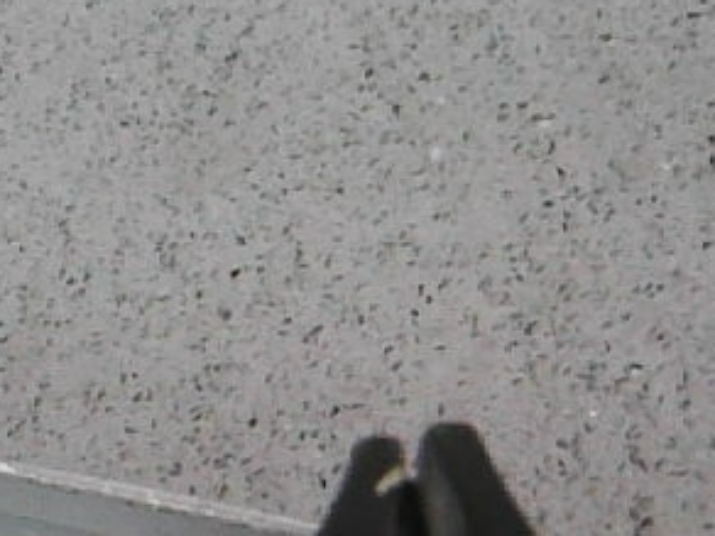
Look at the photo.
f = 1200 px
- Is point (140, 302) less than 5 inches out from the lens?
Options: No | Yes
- No
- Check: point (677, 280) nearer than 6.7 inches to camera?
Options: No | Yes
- No
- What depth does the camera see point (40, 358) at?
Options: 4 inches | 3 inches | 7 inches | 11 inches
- 11 inches
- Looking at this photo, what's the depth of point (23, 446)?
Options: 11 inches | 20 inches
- 11 inches
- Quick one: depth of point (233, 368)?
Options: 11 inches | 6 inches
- 11 inches
